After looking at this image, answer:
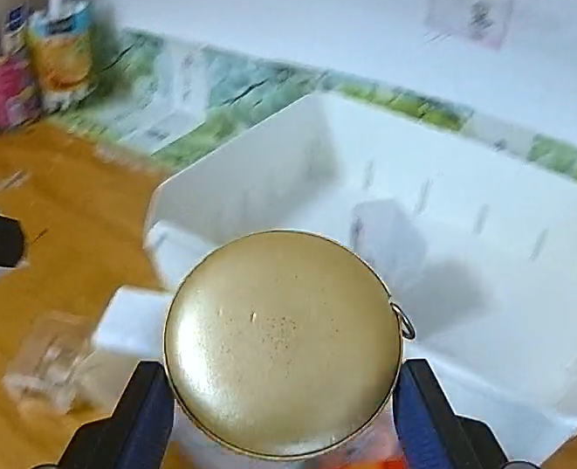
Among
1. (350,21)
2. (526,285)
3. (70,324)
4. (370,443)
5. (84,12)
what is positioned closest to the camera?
(370,443)

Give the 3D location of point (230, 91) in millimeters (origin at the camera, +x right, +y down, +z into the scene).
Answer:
(-65, -160, 586)

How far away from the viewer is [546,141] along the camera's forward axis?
16.60 inches

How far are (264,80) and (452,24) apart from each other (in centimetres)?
21.2

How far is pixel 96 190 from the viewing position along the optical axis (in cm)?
51.0

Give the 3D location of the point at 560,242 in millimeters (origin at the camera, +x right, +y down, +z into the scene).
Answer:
(235, 7, 424)

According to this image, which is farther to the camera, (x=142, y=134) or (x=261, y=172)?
(x=142, y=134)

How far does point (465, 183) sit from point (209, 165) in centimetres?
22.2

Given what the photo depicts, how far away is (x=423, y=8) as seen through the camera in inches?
16.65

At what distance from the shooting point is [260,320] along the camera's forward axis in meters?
0.112

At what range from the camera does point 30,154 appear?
56.2 cm

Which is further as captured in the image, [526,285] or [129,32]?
[129,32]

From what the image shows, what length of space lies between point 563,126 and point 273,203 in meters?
0.267

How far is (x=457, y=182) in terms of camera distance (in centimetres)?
45.9

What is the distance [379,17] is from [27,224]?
14.74 inches

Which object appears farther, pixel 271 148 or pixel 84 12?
pixel 84 12

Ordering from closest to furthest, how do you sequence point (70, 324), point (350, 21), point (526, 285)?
point (70, 324) → point (526, 285) → point (350, 21)

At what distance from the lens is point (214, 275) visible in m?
0.117

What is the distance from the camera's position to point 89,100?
0.666 metres

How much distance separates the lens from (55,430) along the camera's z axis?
30.3cm

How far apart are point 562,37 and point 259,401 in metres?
0.396

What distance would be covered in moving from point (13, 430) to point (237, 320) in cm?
27.3

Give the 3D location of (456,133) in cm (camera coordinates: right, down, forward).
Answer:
(15.2, -9.2, 46.7)
